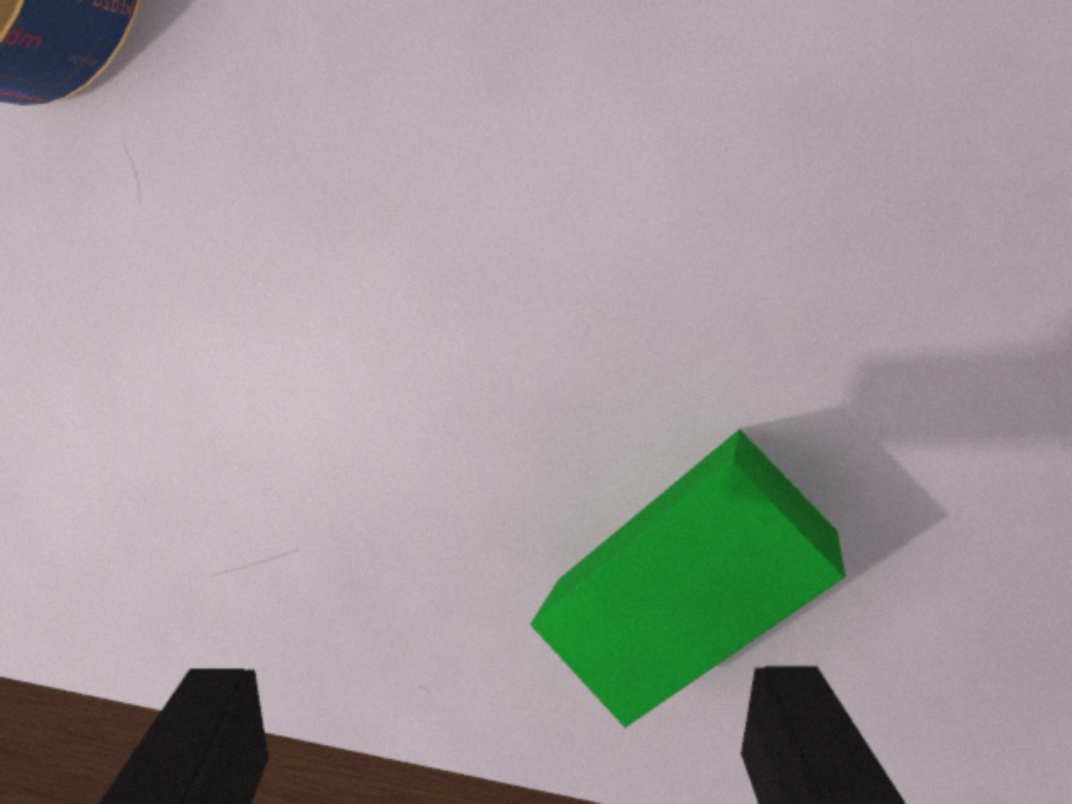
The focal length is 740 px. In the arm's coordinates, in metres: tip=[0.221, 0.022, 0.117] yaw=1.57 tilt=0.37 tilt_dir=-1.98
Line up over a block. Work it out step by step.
Block: pixel (690, 580)
Going straight down, the gripper lands at: (625, 502)
Gap right in the image ≈ 0.017 m
Gap up in the image ≈ -0.005 m
Image right, in the arm's axes = (cos(yaw), sin(yaw)) = (cos(1.57), sin(1.57)) = (0.001, 1.000)
Image up, in the arm's axes = (-sin(yaw), cos(yaw)) = (-1.000, 0.001)
Move = gap right · image right + gap up · image up = 0.017 · (0.001, 1.000) + (-0.005) · (-1.000, 0.001) = (0.005, 0.017) m
New position = tip + move = (0.221, 0.022) + (0.005, 0.017) = (0.226, 0.039) m
Length of the move = √(0.005² + 0.017²) = 0.018 m
Lined up to begin with (within 0.02 m)? 0.018 < 0.02, so yes
